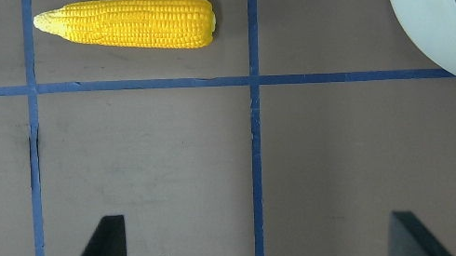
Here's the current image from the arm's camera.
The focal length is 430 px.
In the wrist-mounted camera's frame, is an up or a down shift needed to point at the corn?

up

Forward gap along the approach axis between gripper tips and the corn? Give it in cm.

about 26.6 cm

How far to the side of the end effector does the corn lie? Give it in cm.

7.6 cm left

